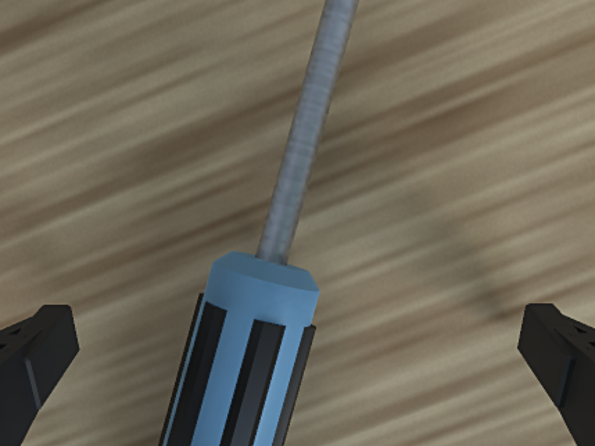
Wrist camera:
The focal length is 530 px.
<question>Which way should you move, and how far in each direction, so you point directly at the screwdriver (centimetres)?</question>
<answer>left by 0.8 cm / up by 0.7 cm</answer>
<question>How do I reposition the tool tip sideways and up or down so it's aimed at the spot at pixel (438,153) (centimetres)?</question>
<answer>right by 3.0 cm / up by 3.0 cm</answer>
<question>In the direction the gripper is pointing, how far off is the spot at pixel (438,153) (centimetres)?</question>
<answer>2.2 cm</answer>
